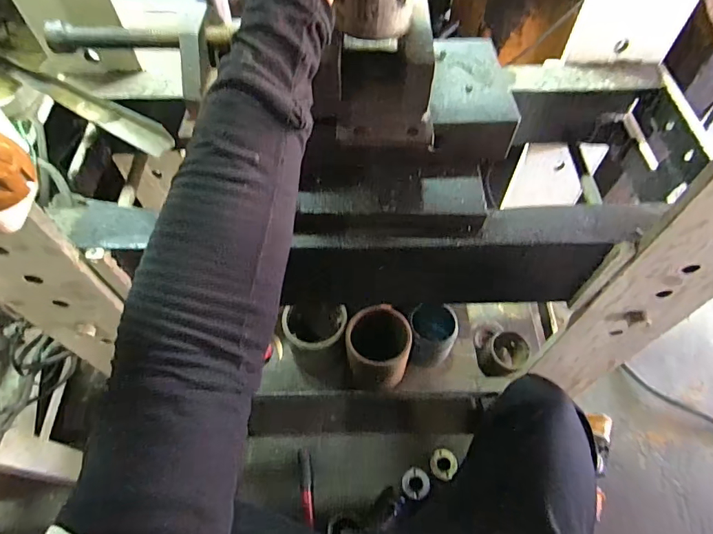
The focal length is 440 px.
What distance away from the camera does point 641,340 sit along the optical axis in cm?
59.3

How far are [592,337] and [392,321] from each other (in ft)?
1.15

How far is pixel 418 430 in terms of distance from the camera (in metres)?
0.92

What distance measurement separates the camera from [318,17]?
10.96 inches

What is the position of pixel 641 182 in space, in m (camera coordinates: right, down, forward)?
(0.390, -0.115, 0.603)

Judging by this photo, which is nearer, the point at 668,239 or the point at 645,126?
the point at 668,239

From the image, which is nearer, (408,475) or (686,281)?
(686,281)

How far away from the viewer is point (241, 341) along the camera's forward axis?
0.874 ft

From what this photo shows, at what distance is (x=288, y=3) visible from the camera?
26.3cm

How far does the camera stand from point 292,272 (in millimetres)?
836

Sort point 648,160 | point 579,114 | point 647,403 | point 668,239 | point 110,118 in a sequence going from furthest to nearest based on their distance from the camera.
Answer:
point 647,403 > point 579,114 > point 648,160 > point 110,118 > point 668,239

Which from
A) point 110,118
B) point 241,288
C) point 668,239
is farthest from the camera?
point 110,118

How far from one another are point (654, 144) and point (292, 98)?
52.8 cm

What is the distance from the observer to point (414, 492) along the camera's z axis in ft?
2.66

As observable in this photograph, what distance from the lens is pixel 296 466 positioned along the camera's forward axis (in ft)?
2.91

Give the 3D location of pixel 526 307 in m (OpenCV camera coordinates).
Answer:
(0.391, 0.093, 1.016)

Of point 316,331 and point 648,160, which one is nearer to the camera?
point 648,160

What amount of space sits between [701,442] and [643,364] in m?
0.19

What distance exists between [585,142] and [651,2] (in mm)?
199

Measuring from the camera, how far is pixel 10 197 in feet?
0.62

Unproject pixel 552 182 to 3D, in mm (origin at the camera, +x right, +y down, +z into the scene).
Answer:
(335, -145, 753)

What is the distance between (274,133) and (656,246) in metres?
0.36

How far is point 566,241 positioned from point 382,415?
2.086ft
